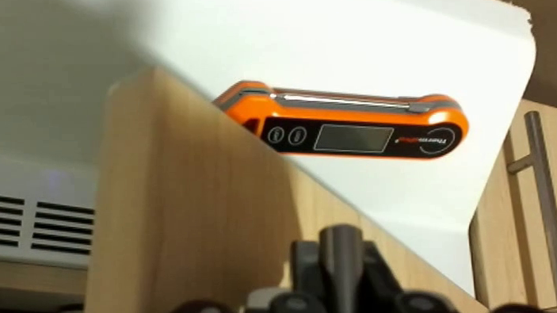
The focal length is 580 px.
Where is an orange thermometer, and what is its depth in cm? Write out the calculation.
Location: (354, 128)
Edges: (338, 155), (342, 94)
Apparent span = √((342 - 338)² + (155 - 94)²) = 61 px
Actual span ≈ 3.7 cm
Distance from the camera = focal length × actual span / apparent span = 580 × 3.7 / 61 = 35.2 cm
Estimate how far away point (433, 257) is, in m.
0.454
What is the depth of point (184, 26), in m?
0.304
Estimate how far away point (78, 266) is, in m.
0.352
